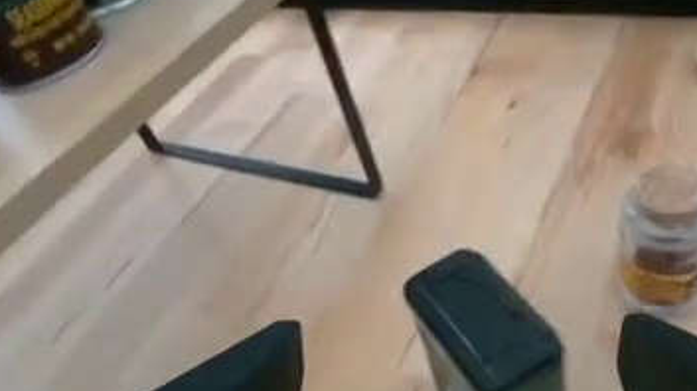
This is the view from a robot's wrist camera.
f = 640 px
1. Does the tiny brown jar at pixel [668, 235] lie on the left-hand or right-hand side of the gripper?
right
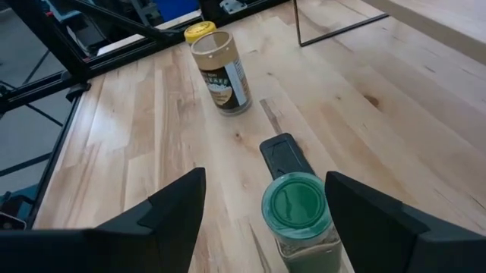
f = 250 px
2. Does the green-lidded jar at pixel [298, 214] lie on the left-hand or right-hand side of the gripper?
right
